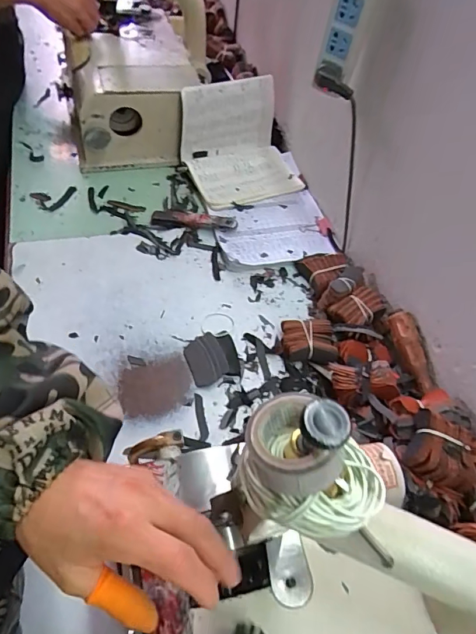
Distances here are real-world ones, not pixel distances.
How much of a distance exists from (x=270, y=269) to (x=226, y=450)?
1.262 ft

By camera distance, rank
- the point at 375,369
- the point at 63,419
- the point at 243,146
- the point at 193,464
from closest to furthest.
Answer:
the point at 63,419
the point at 193,464
the point at 375,369
the point at 243,146

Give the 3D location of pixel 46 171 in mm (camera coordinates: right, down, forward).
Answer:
(-349, -266, 797)

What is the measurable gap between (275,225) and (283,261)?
0.081 m

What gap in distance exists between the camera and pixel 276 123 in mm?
910

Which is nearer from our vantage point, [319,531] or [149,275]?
[319,531]

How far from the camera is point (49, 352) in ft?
1.274

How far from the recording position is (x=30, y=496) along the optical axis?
26.3 cm

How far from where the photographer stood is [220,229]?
2.464ft

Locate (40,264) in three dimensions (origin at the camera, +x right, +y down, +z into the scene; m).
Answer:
(-0.304, -0.081, 0.673)

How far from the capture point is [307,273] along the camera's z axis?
2.361 feet

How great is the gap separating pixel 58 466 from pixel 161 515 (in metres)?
0.075

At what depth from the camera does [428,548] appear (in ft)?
0.894

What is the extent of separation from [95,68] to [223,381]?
0.573m

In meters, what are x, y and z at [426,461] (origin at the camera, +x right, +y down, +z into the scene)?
(0.197, 0.151, 0.457)

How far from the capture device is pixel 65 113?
911mm

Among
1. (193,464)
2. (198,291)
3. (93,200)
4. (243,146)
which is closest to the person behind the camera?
(193,464)

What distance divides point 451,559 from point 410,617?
0.390 ft

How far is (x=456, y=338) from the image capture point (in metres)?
0.534

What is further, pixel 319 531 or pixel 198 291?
pixel 198 291

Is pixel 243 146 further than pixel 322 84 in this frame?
Yes

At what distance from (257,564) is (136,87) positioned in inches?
28.53

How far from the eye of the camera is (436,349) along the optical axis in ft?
1.843
